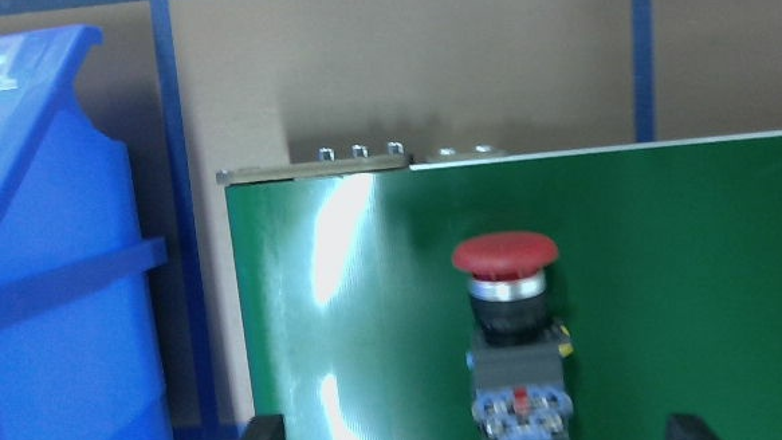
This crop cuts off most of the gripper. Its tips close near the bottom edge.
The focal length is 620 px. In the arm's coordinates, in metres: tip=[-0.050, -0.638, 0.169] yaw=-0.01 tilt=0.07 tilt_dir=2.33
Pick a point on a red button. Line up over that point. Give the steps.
Red button: pixel (496, 255)
Going straight down, the gripper lands at: (476, 330)
Offset right in the image ≈ 0.009 m
Offset up in the image ≈ 0.031 m
Image right, in the arm's axes = (cos(yaw), sin(yaw)) = (cos(-0.01), sin(-0.01)) = (1.000, -0.010)
Image up, in the arm's axes = (-sin(yaw), cos(yaw)) = (0.010, 1.000)
Move = offset right × image right + offset up × image up = 0.009 × (1.000, -0.010) + 0.031 × (0.010, 1.000) = (0.009, 0.031) m
Target = tip + move = (-0.050, -0.638) + (0.009, 0.031) = (-0.041, -0.607) m
Distance to move = √(0.009² + 0.031²) = 0.032 m
Already lined up (within 0.02 m)? 0.032 ≥ 0.02, so no
